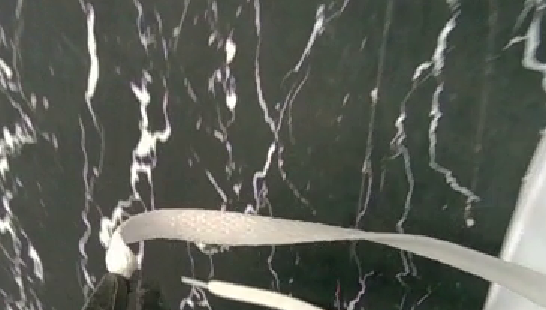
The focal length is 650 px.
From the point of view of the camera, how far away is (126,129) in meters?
0.343

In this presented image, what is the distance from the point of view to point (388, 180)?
0.267 meters

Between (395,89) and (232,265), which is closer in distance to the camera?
(395,89)

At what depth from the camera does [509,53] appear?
9.11 inches

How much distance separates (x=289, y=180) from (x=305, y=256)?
3.6 centimetres

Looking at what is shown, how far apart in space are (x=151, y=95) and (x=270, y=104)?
2.77 inches

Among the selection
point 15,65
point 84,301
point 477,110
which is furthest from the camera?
point 84,301

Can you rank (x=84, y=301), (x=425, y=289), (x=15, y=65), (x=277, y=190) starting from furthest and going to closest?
(x=84, y=301)
(x=15, y=65)
(x=277, y=190)
(x=425, y=289)

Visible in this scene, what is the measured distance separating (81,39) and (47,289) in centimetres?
18.7

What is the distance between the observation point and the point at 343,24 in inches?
10.28

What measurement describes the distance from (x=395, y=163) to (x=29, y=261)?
287 millimetres

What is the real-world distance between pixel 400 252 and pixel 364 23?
9.2 centimetres

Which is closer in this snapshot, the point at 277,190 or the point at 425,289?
the point at 425,289

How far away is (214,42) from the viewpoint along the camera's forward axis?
296mm

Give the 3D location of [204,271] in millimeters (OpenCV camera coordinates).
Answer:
(-37, 61, 337)

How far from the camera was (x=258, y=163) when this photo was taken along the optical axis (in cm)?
30.0

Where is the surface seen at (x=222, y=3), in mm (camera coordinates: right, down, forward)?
(-23, -65, 289)

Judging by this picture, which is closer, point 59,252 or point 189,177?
point 189,177

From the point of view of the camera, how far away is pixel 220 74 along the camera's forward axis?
299 mm

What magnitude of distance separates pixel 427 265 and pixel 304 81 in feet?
0.291

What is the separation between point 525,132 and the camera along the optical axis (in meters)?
0.235

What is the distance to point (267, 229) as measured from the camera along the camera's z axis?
305 millimetres

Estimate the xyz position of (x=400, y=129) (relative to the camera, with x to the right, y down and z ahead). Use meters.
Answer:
(0.047, -0.009, 0.259)
